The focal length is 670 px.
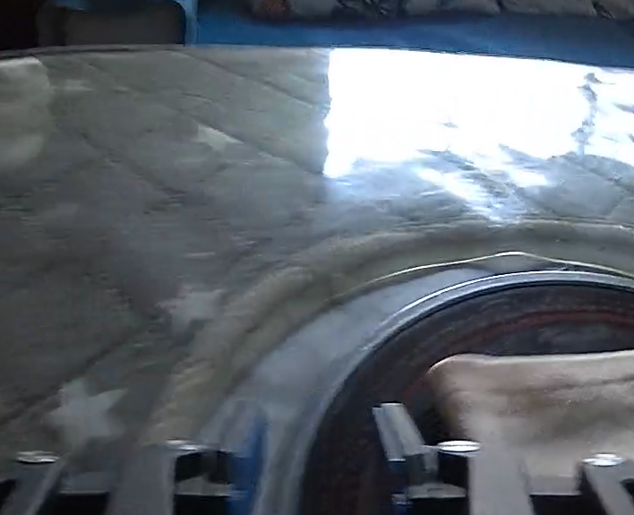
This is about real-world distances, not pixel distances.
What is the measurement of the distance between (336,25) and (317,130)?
105.2 cm

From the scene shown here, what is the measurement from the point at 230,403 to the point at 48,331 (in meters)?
0.072

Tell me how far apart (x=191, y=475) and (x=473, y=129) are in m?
0.291

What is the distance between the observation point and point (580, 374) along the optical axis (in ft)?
0.702

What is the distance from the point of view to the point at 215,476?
0.104m

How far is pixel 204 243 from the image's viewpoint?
0.264 m

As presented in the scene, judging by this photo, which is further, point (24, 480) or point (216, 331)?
point (216, 331)

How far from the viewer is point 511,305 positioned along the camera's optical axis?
0.249 meters

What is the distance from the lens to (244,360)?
0.723 ft

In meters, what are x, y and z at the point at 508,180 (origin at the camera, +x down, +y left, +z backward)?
(-0.037, -0.093, -0.314)

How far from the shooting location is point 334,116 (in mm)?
351

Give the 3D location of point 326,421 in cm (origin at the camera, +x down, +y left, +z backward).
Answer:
(5.1, -0.3, -20.4)

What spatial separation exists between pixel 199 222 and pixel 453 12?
1336 millimetres

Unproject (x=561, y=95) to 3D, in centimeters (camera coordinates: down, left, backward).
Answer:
(-10.3, -15.6, -39.7)

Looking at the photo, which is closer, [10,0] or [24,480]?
[24,480]

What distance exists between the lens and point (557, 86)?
405mm

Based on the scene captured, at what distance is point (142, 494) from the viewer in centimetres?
8.6

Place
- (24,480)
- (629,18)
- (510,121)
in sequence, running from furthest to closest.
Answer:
(629,18) > (510,121) > (24,480)

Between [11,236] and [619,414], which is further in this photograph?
[11,236]

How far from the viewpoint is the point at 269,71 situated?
390 millimetres

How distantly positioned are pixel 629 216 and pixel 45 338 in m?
0.264

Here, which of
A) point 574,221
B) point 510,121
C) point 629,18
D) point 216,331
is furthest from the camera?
point 629,18

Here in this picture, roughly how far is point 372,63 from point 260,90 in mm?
82
